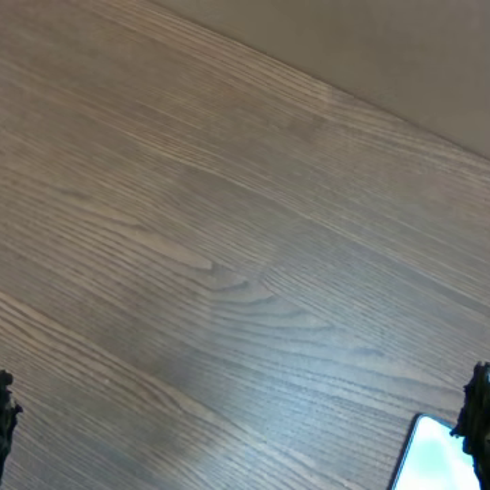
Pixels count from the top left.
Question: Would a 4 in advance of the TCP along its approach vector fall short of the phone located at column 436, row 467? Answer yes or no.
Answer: Yes.

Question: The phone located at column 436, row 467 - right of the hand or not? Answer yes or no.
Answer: Yes.

